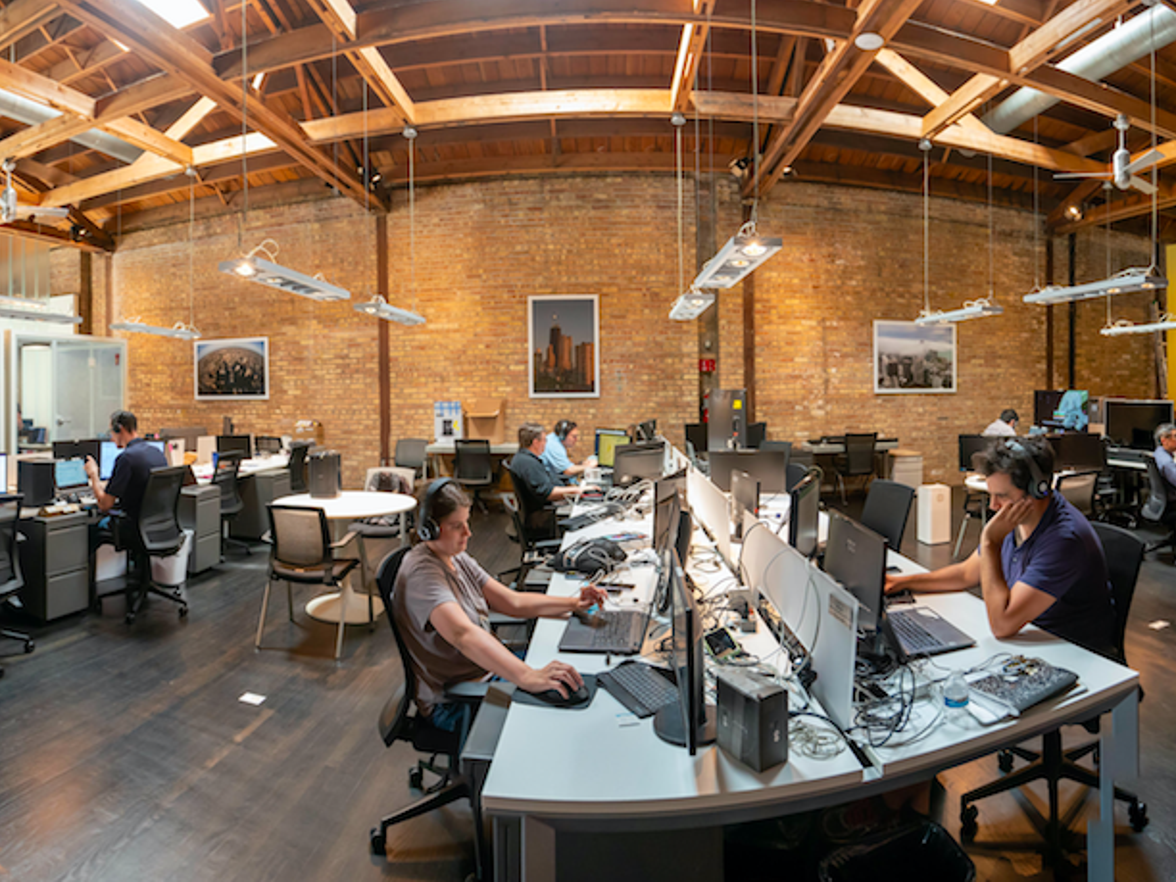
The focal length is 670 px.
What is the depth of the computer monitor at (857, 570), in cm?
225.4
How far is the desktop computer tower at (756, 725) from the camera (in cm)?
168.3
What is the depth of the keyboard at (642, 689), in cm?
213.1
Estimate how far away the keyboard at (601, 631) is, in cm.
262.5
